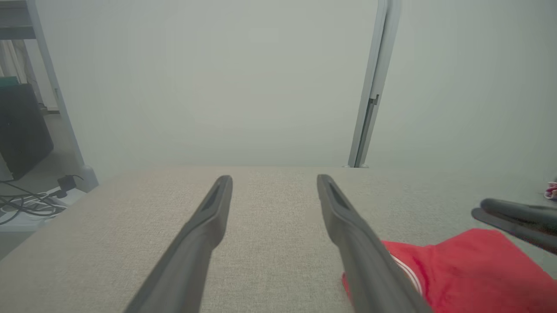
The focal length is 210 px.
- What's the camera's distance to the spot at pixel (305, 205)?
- Roughly 34.3 centimeters.
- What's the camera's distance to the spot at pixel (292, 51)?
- Roughly 62.7 centimeters.
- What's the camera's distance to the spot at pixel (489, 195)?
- Roughly 39.3 centimeters.
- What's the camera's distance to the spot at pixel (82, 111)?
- Roughly 65.9 centimeters.
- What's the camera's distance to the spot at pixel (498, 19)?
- Roughly 60.5 centimeters.
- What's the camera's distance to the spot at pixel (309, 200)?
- Roughly 35.5 centimeters.
